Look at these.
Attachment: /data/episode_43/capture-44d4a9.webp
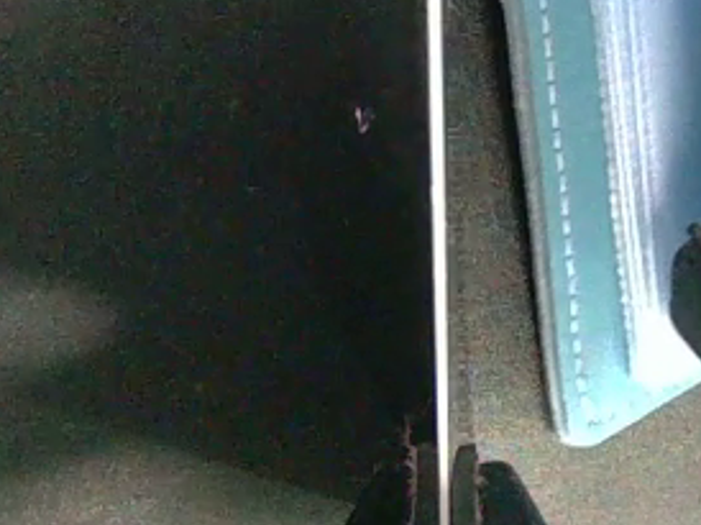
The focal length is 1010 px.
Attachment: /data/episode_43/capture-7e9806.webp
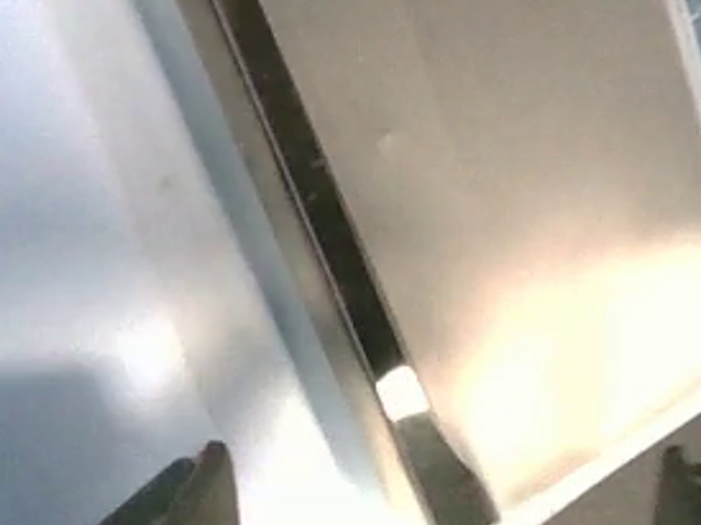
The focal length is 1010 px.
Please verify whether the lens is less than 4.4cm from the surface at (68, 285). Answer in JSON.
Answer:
{"answer": false}
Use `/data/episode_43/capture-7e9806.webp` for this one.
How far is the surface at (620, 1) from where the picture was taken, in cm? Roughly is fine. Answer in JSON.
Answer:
{"answer_cm": 12}
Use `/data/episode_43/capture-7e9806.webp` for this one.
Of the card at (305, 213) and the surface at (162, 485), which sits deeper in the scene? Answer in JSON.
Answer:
{"answer": "card at (305, 213)"}
